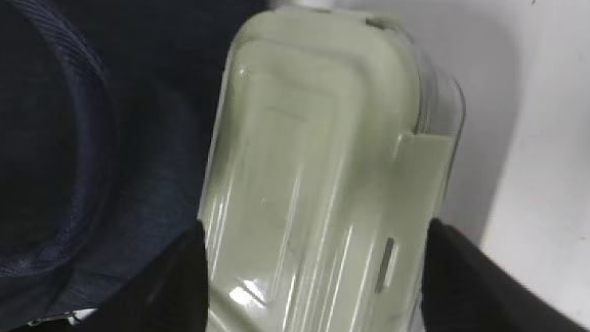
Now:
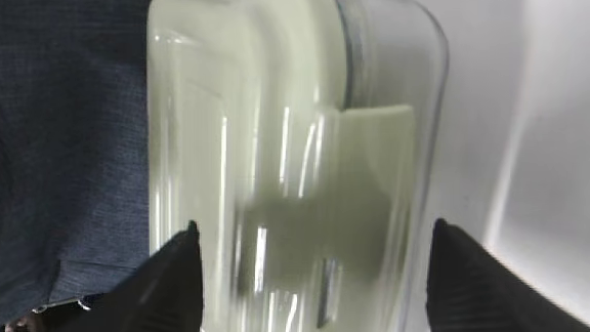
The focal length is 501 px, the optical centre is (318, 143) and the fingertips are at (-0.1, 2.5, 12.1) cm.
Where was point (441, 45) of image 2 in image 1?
[462, 102]
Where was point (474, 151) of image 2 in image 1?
[474, 177]
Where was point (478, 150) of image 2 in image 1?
[478, 176]
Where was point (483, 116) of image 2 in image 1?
[484, 153]
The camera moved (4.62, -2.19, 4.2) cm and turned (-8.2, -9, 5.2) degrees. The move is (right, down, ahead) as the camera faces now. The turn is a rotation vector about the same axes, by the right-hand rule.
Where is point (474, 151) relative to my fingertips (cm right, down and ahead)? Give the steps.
Match in image 1: (474, 177)
Lens distortion: small
Without the rotation = (474, 177) rotated by (8.2, 9, -5.2) degrees = (565, 86)
Disparity in x = 565 - 474 = 91 px
Pixels from centre = 565 - 318 = 247 px
Depth = (focal length × move right - pixels from centre × move ahead) / disparity = (501 × 4.62 - 247 × 4.2) / 91 = (2314.62 - 1037.4) / 91 = 1277.22 / 91 = 14.0 cm
Right of the camera = (x - centre x) × depth / focal length = (474 - 318) × 14.0 / 501 = 4.4 cm
Down from the camera = (y - centre y) × depth / focal length = (151 - 143) × 14.0 / 501 = 0.2 cm
Offset = (right, down, depth) - fingertips = (4.4, 0.2, 14.0) - (-0.1, 2.5, 12.1) = (4.5, -2.3, 1.9) cm
Between the fingers? no
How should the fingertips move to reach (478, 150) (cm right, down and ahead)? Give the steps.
Match in image 1: (478, 176)
Lens distortion: small
Without the rotation = (478, 176) rotated by (8.2, 9, -5.2) degrees = (570, 84)
Disparity in x = 570 - 478 = 92 px
Pixels from centre = 570 - 318 = 252 px
Depth = (focal length × move right - pixels from centre × move ahead) / disparity = (501 × 4.62 - 252 × 4.2) / 92 = (2314.62 - 1058.4) / 92 = 1256.22 / 92 = 13.7 cm
Right of the camera = (x - centre x) × depth / focal length = (478 - 318) × 13.7 / 501 = 4.4 cm
Down from the camera = (y - centre y) × depth / focal length = (150 - 143) × 13.7 / 501 = 0.2 cm
Offset = (right, down, depth) - fingertips = (4.4, 0.2, 13.7) - (-0.1, 2.5, 12.1) = (4.5, -2.3, 1.6) cm
Between the fingers? no
